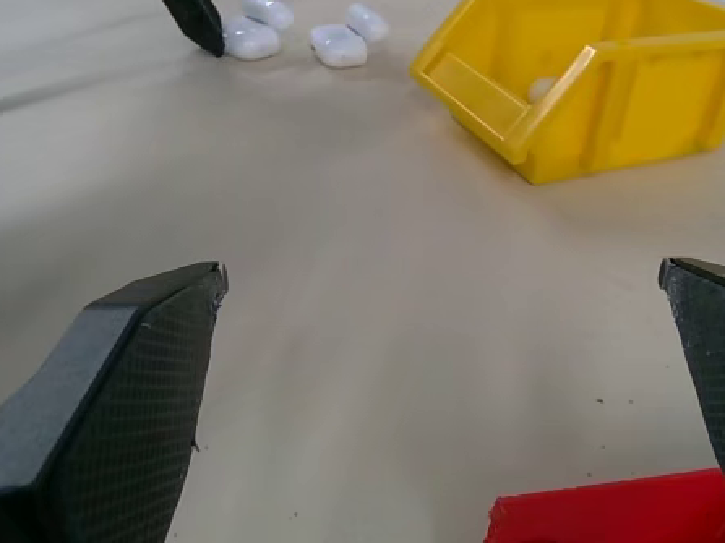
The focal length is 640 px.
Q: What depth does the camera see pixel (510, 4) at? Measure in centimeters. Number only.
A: 39.8
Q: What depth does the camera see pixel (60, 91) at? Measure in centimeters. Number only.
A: 43.6
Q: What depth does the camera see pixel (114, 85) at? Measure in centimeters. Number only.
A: 45.0
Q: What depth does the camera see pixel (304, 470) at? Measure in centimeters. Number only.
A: 21.1
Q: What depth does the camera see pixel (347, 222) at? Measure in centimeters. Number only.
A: 33.0
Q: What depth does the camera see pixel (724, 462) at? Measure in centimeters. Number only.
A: 8.2
